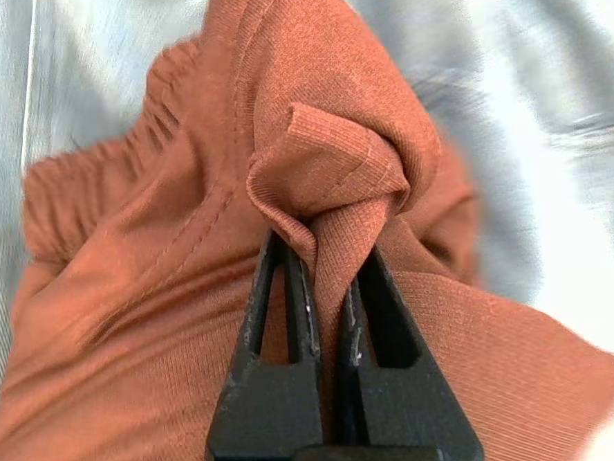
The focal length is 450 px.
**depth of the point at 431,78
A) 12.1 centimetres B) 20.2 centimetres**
B

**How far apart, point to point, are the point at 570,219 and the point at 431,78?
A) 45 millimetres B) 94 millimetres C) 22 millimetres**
B

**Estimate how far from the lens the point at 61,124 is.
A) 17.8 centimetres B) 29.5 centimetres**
A

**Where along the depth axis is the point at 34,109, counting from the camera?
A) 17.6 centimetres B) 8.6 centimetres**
A

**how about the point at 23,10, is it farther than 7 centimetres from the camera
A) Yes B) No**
A

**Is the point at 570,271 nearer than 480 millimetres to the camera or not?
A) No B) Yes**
B

